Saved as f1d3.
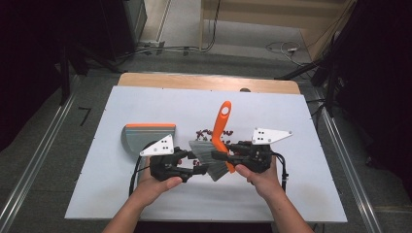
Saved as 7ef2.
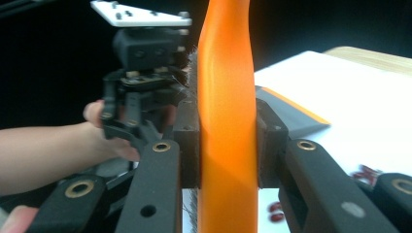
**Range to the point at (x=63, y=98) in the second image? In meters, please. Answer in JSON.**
{"value_m": 0.758}

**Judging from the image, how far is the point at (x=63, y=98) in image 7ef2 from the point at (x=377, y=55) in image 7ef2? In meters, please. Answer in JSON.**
{"value_m": 0.949}

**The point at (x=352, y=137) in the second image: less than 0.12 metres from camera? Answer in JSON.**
{"value": false}

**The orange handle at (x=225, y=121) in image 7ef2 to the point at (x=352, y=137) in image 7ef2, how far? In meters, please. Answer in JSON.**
{"value_m": 0.286}

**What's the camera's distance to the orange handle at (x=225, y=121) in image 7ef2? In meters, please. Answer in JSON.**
{"value_m": 0.082}

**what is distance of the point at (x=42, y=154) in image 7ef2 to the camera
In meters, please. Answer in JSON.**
{"value_m": 0.308}

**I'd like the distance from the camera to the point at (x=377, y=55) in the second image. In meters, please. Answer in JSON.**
{"value_m": 0.474}

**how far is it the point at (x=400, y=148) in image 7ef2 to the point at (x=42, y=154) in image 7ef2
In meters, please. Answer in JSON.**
{"value_m": 0.482}

